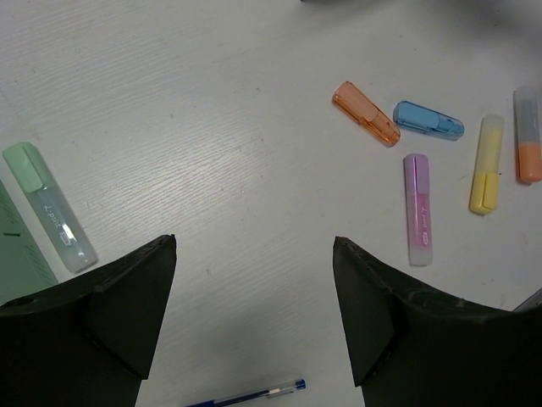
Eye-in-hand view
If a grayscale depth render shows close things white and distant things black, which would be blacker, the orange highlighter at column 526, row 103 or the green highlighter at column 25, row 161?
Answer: The orange highlighter
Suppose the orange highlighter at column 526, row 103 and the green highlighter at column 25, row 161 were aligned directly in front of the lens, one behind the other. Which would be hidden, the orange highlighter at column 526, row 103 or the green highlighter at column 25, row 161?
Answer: The orange highlighter
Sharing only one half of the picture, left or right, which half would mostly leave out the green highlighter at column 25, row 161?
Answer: Right
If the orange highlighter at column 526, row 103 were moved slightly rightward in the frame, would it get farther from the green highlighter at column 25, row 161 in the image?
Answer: Yes
